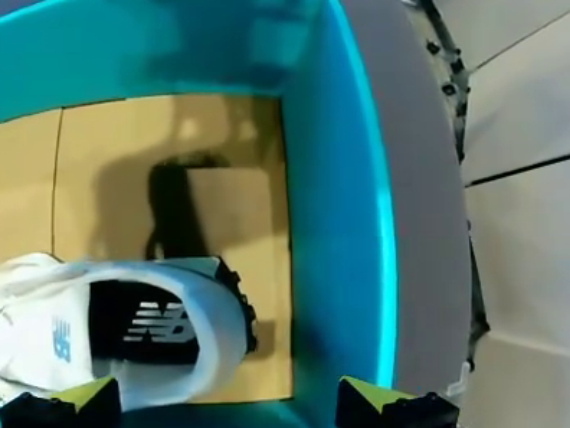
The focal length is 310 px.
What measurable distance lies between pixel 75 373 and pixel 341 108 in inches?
8.12

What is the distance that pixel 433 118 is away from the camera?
0.35 m

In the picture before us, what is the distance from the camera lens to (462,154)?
1.26 metres

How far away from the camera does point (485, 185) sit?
1.04 meters

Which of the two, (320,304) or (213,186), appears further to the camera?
(213,186)

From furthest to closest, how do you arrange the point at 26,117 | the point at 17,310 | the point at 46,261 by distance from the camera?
the point at 26,117, the point at 46,261, the point at 17,310

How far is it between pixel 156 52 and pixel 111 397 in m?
0.23

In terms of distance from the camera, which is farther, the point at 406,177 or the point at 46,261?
the point at 406,177

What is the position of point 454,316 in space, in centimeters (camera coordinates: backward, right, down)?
(-31.4, 21.1, 11.1)

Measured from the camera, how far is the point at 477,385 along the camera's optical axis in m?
1.01

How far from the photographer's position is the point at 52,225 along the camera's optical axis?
21.2 centimetres

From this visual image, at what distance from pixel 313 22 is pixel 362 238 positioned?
0.497 ft

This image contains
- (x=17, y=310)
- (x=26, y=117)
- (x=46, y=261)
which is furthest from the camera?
(x=26, y=117)

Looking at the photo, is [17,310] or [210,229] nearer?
[17,310]

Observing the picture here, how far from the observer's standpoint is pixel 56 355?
0.12 meters

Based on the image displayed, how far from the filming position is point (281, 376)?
241mm

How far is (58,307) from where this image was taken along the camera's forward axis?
12.5cm

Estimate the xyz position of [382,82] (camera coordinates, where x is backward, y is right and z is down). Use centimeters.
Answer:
(-33.3, 12.1, -16.0)

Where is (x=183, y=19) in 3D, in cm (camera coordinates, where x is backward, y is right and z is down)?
(-16.8, -6.0, -13.5)

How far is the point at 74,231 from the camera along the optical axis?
21.6 centimetres

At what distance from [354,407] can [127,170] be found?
0.24 metres

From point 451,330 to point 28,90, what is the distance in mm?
510

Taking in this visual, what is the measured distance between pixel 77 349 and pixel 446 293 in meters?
0.36
